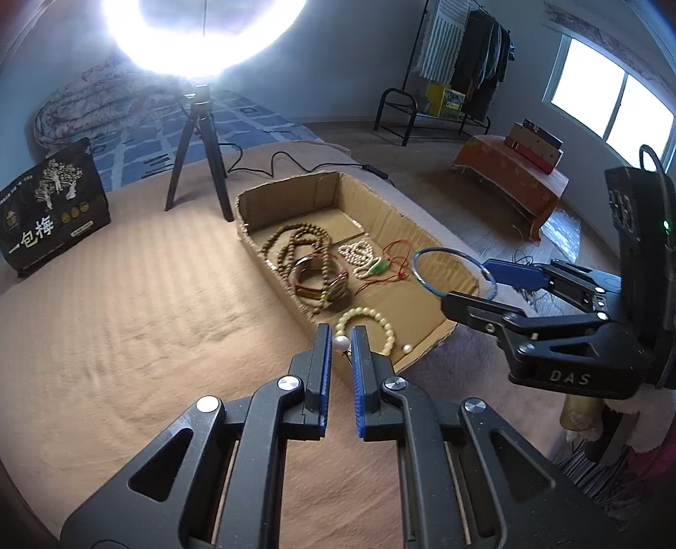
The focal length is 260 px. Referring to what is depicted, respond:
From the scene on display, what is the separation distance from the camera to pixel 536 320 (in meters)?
0.101

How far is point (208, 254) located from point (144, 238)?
0.115 metres

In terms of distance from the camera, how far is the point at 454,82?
1.752 meters

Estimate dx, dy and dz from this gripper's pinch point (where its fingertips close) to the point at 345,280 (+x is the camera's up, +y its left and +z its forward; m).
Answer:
(0.020, -0.007, 0.140)

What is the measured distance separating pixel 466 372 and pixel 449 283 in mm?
104

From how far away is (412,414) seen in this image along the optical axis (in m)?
0.064

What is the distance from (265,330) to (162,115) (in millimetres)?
1022

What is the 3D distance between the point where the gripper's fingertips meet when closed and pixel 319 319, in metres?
0.133

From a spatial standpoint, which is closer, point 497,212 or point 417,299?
point 417,299

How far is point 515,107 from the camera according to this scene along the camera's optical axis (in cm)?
188.2

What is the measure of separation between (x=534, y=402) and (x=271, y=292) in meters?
0.351

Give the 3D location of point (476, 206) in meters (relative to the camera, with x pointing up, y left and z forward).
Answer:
(0.324, -0.746, 1.248)

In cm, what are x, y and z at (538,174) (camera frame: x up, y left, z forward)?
(55.0, -119.2, 115.1)

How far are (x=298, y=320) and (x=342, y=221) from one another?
0.574 feet

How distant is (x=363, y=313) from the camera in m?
0.266

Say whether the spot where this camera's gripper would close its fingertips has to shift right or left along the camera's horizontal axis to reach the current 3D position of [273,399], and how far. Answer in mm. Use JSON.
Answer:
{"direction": "left", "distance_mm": 20}

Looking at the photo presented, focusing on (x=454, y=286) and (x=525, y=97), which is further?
(x=525, y=97)

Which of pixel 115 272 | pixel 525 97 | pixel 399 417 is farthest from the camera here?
pixel 525 97

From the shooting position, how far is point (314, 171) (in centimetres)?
48.5

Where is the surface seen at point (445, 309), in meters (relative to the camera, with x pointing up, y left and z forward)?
(-0.027, -0.065, 0.149)

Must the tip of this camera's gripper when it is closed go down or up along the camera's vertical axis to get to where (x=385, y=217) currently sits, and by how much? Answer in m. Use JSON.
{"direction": "up", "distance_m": 0.098}

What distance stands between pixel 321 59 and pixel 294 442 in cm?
195.4

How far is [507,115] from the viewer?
2.012m

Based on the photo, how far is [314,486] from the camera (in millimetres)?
152

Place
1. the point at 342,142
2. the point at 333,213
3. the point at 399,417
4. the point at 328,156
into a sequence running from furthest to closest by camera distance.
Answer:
the point at 342,142 > the point at 328,156 > the point at 333,213 > the point at 399,417

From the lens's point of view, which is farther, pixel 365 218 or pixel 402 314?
pixel 365 218

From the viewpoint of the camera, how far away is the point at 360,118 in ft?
6.329
